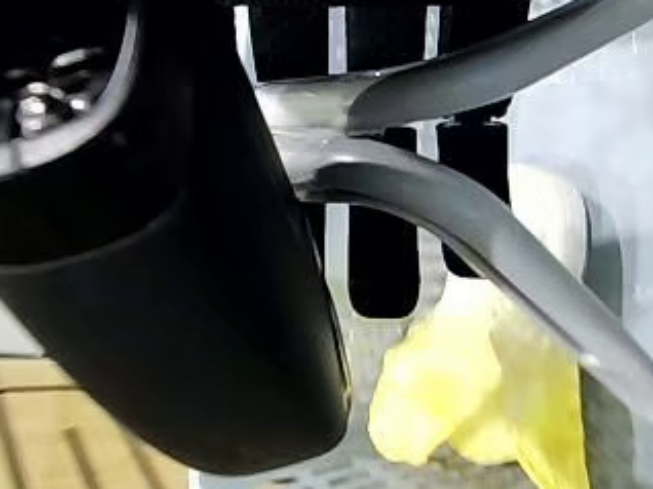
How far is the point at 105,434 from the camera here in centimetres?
105.6

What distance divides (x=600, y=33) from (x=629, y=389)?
71mm

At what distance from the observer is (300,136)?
10.1 cm

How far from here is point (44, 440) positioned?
0.98m

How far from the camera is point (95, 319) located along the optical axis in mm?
62

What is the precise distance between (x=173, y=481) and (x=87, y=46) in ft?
3.44

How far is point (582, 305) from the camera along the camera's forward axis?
109mm

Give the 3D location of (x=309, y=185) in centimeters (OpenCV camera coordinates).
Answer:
(-0.3, -0.9, 9.6)

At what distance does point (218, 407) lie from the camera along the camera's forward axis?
77mm

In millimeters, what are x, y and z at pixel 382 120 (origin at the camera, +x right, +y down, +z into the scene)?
(9, -20, 97)

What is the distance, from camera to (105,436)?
1.06 metres

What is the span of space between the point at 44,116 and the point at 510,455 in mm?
326

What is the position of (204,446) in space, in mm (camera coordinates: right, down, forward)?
(-16, 27, 86)

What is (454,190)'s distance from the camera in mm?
93

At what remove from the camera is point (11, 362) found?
1181mm
